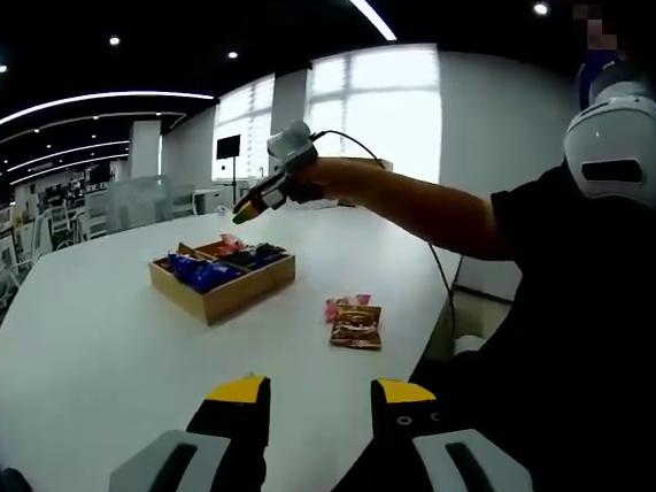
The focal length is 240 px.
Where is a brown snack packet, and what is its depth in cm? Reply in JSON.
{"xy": [357, 322], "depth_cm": 30.4}
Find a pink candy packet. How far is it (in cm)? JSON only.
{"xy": [361, 299], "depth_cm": 34.3}
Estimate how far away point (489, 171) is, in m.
1.675
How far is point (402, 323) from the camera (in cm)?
32.5
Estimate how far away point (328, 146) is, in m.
2.685
